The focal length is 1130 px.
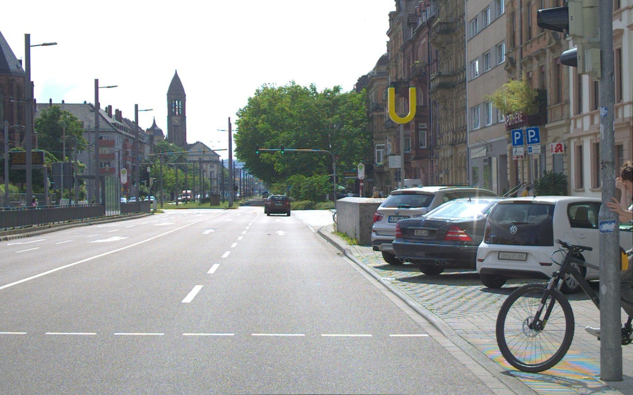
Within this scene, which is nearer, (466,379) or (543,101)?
(466,379)

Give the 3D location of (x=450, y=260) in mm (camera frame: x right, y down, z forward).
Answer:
(2325, 1137, 19337)

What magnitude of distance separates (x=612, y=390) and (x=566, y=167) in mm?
46539

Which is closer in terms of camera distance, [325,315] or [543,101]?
[325,315]

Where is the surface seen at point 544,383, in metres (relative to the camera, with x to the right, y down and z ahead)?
(1.80, 1.48, 8.82)

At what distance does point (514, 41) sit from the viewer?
6622 centimetres

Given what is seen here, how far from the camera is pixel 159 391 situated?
8454 millimetres

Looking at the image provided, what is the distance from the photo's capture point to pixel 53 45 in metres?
51.5

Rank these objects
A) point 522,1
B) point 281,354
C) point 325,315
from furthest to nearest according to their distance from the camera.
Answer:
1. point 522,1
2. point 325,315
3. point 281,354

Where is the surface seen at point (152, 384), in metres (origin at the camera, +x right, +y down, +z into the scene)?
(-1.24, 1.46, 8.67)

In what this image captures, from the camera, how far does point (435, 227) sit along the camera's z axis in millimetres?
19353

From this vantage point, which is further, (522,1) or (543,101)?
(522,1)

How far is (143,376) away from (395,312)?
5850mm

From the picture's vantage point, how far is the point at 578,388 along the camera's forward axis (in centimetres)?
861

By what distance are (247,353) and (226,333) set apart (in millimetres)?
1594

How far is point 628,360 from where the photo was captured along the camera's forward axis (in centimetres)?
869

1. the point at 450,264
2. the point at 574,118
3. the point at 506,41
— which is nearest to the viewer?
the point at 450,264

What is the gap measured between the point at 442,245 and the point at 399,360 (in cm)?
931

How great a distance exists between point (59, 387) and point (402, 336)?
4.45 m

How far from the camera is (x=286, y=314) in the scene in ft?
46.1

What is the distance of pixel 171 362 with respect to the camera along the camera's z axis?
9775 millimetres

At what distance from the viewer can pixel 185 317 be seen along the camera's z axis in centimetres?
1344

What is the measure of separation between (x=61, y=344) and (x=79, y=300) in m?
4.55
